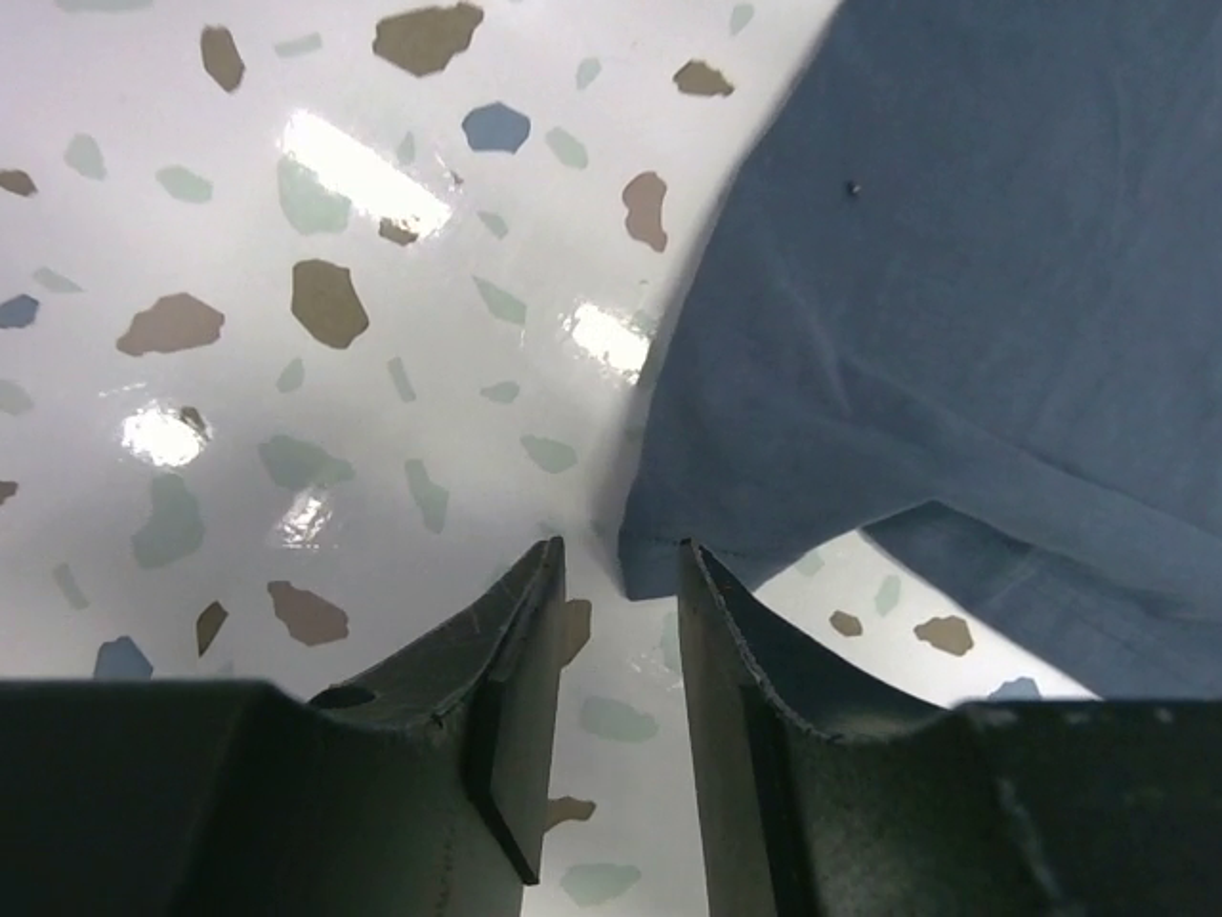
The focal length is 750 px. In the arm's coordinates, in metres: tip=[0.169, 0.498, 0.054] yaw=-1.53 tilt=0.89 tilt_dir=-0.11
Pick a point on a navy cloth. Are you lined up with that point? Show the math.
Navy cloth: at (948, 339)
Spot straight below the gripper: (590, 541)
Offset right in the image ≈ 0.098 m
Offset up in the image ≈ 0.055 m
Image right, in the arm's axes = (cos(yaw), sin(yaw)) = (cos(-1.53), sin(-1.53)) = (0.041, -0.999)
Image up, in the arm's axes = (-sin(yaw), cos(yaw)) = (0.999, 0.041)
Move = offset right × image right + offset up × image up = 0.098 × (0.041, -0.999) + 0.055 × (0.999, 0.041) = (0.059, -0.096) m
New position = tip + move = (0.169, 0.498) + (0.059, -0.096) = (0.228, 0.402) m
Length of the move = √(0.059² + (-0.096)²) = 0.113 m
Lined up (within 0.02 m)? 0.113 ≥ 0.02, so no
